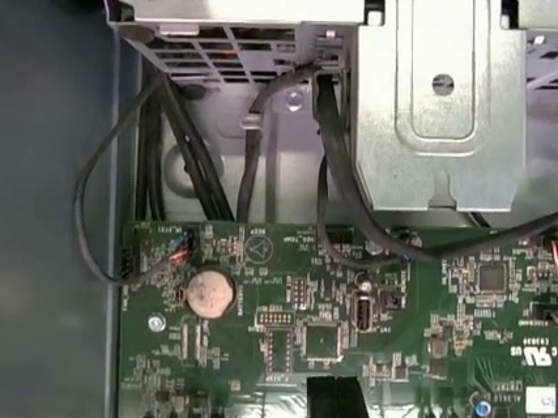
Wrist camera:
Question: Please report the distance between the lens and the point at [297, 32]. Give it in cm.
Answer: 15.5

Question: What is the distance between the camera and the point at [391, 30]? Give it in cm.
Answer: 14.3

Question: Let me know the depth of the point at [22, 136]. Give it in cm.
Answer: 15.6

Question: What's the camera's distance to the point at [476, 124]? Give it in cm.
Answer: 14.2

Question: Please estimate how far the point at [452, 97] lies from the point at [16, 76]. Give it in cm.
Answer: 12.5

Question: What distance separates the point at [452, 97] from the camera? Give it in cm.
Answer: 14.2

